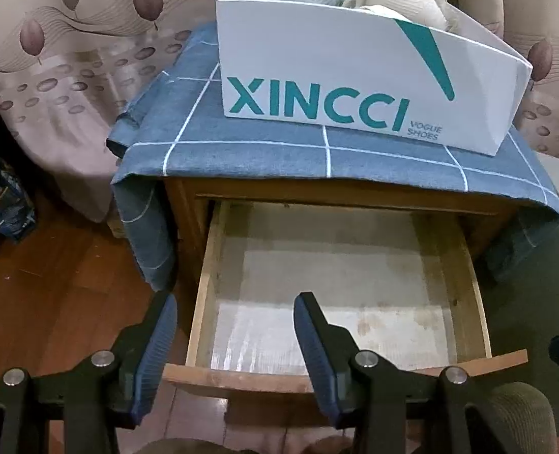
- Depth to the spot at pixel (x=431, y=0), please. [cm] Just the number.
= 26.8
- Point to the drawer.
= (x=336, y=311)
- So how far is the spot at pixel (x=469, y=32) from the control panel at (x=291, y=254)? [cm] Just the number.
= Not in this picture.
- From the viewpoint of this shot, is the spot at pixel (x=56, y=234) under 60 cm away? (yes/no)
= No.
